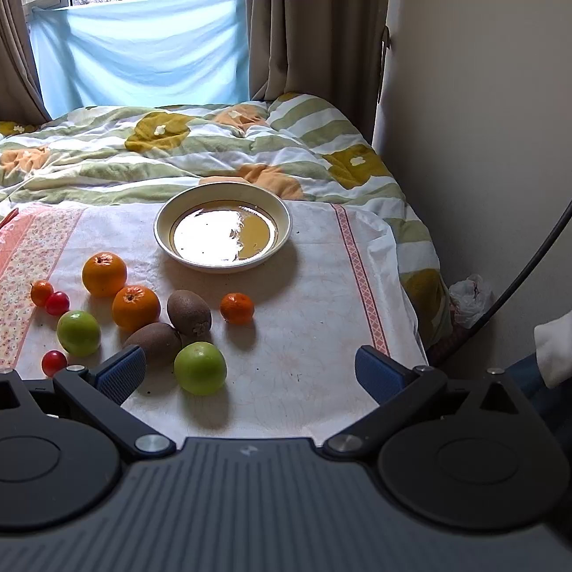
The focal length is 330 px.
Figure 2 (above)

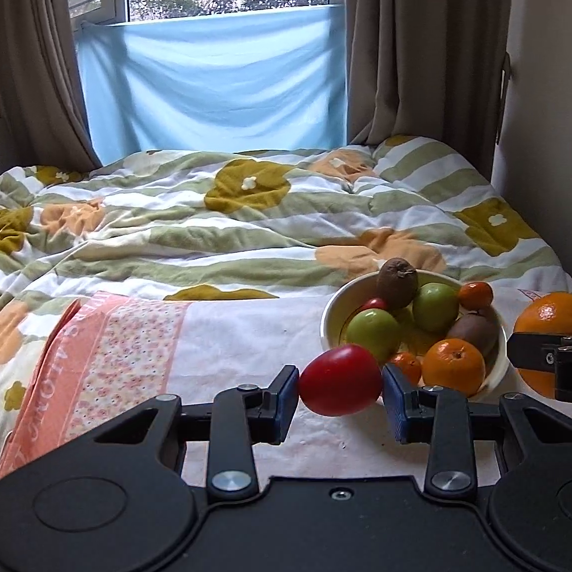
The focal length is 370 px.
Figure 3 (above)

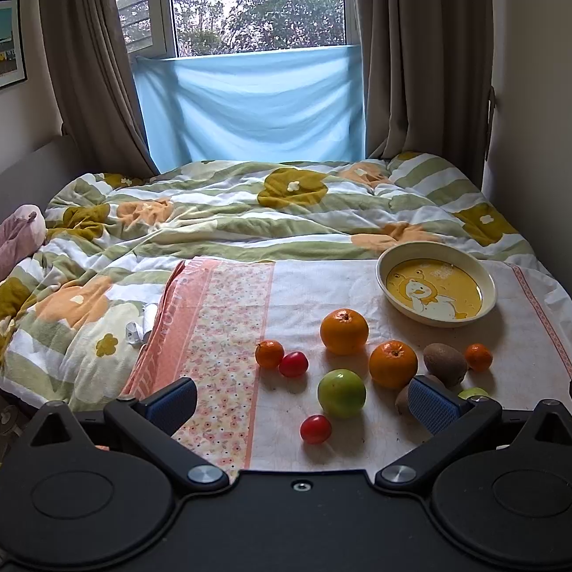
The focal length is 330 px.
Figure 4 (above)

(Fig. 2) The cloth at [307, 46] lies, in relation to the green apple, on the right side of it in the image.
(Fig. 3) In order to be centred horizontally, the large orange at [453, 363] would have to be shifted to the left.
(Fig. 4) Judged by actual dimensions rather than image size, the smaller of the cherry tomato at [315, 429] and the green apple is the cherry tomato.
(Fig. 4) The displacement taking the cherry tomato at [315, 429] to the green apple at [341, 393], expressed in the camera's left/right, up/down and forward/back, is 2.8 centimeters to the right, 3.7 centimeters up and 1.0 centimeters forward.
